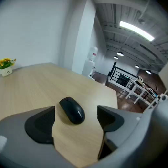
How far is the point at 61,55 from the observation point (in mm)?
852

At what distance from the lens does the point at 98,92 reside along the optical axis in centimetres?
33.6

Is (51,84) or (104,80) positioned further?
(104,80)

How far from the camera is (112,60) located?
5.202 m

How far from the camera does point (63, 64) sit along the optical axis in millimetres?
991

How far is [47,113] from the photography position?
0.164 ft

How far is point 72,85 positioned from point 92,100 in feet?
0.525

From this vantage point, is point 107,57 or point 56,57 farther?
point 107,57

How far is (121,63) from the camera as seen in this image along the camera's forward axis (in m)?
4.831

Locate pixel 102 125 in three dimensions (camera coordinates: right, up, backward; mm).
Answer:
(33, -70, -68)

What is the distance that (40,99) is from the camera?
0.533 feet

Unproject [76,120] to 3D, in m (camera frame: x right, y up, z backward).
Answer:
(-0.021, -0.120, -0.139)

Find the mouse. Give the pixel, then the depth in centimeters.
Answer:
(71,110), 15.0 centimeters

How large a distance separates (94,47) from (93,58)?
1.134ft

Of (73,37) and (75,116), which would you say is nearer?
(75,116)

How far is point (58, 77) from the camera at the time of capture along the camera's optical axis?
14.10 inches

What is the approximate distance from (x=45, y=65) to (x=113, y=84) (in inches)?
134.18

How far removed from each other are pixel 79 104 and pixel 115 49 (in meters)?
6.573
